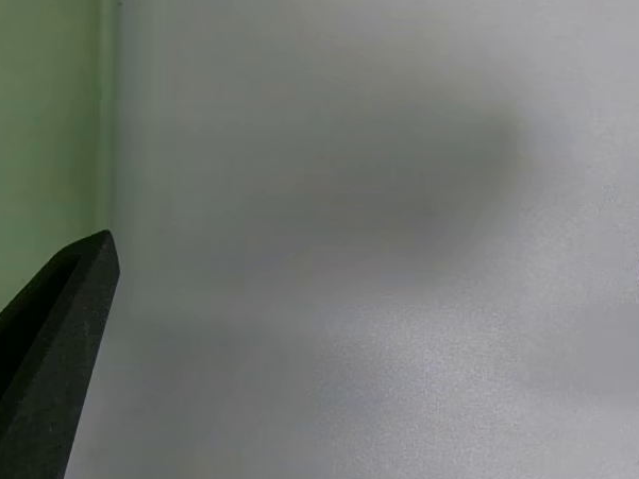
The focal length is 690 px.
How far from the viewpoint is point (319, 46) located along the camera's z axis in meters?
0.184

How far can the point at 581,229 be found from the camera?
0.188 meters

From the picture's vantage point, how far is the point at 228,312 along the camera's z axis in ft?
0.646

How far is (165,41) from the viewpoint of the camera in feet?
0.612

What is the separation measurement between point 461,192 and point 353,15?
0.179ft

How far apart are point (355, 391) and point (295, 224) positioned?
0.170 feet

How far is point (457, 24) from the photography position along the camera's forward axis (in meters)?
0.182

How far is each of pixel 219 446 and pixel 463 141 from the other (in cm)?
11.3

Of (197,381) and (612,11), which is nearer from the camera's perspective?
(612,11)

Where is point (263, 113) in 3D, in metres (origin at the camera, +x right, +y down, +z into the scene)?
(-0.015, -0.034, 0.188)

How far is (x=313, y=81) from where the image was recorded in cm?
18.6

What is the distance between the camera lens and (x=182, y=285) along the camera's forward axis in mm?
196

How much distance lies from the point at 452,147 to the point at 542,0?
0.141 ft

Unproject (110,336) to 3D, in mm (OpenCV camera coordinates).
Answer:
(-61, 28, 200)

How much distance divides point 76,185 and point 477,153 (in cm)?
11.0

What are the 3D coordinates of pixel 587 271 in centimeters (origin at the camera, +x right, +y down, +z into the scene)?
(7.4, 0.9, 19.0)

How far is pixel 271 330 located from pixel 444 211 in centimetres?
5.9

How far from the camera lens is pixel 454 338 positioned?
19.5cm

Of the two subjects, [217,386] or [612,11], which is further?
[217,386]

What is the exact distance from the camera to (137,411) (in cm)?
20.3
